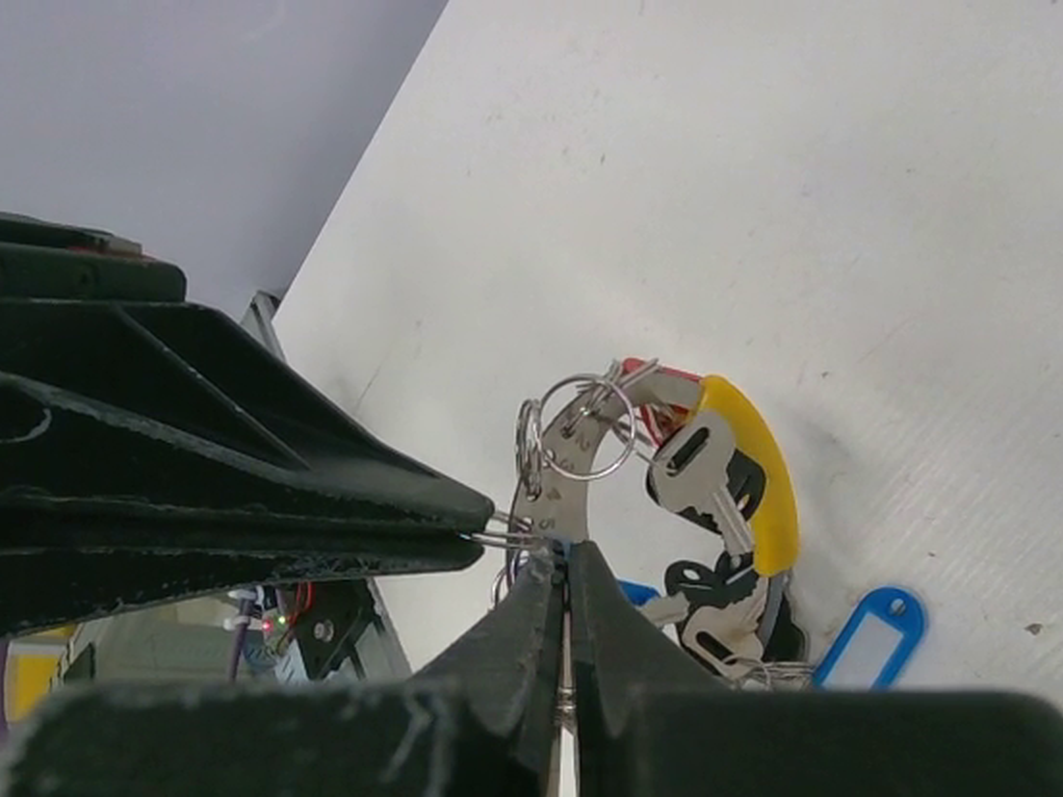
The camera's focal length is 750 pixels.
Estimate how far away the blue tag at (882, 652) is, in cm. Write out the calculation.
Actual span ≈ 2.1 cm
Opposite edges: (845, 628), (903, 666)
Span in the image = √((903 - 845)² + (666 - 628)²) = 69 px
Distance from the camera = focal length · actual span / span in the image = 750 · 2.1 / 69 = 22.8 cm
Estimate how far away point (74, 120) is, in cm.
56.7
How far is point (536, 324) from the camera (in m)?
0.407
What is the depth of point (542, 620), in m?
0.099
